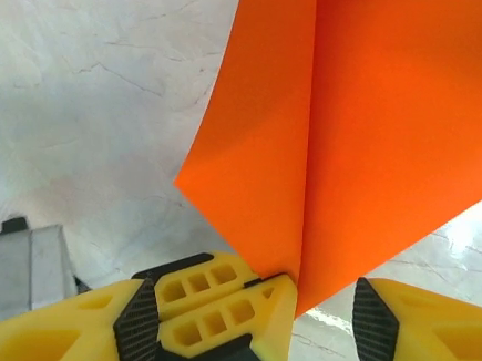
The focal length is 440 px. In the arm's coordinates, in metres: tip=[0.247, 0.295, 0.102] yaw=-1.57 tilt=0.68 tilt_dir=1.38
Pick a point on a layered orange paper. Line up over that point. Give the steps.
Layered orange paper: at (365, 117)
Going straight down, the gripper lands at: (410, 163)
Gap right in the picture ≈ -0.019 m
Gap up in the picture ≈ 0.014 m
Picture right, in the arm's axes = (cos(yaw), sin(yaw)) = (cos(-1.57), sin(-1.57)) = (0.001, -1.000)
Picture up, in the arm's axes = (-sin(yaw), cos(yaw)) = (1.000, 0.001)
Move = gap right × picture right + gap up × picture up = -0.019 × (0.001, -1.000) + 0.014 × (1.000, 0.001) = (0.014, 0.019) m
Target = tip + move = (0.247, 0.295) + (0.014, 0.019) = (0.261, 0.314) m
Distance to move = √(0.014² + 0.019²) = 0.024 m
Lined up to begin with (within 0.02 m)? 0.024 ≥ 0.02, so no
